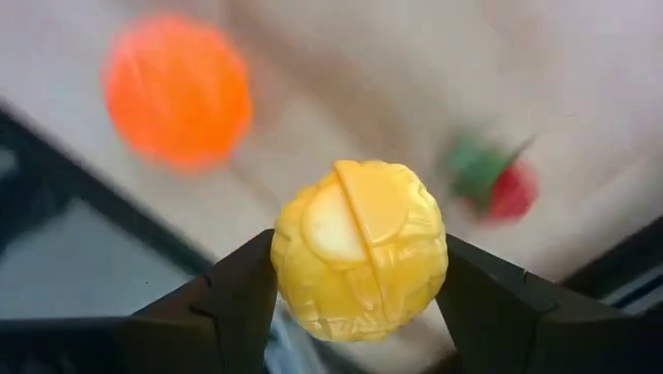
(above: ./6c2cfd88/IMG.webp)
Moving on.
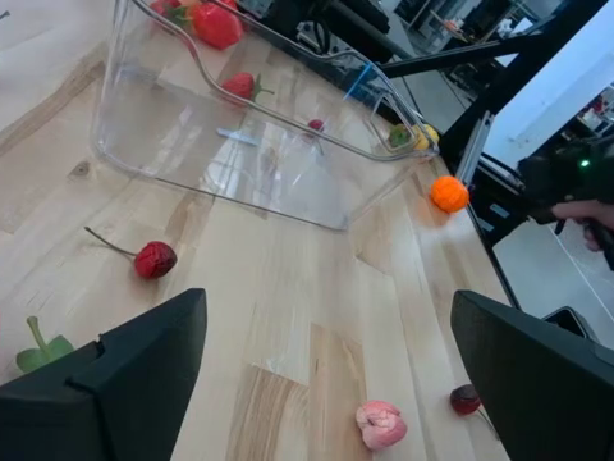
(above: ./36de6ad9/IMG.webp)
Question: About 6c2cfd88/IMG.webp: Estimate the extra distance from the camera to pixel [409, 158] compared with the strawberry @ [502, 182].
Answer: 0.021 m.

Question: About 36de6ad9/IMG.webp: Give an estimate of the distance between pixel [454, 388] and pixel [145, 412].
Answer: 0.247 m.

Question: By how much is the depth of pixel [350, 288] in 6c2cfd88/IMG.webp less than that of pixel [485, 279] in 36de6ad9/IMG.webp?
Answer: 0.317 m.

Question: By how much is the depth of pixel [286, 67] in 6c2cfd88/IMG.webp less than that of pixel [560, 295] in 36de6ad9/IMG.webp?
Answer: 2.141 m.

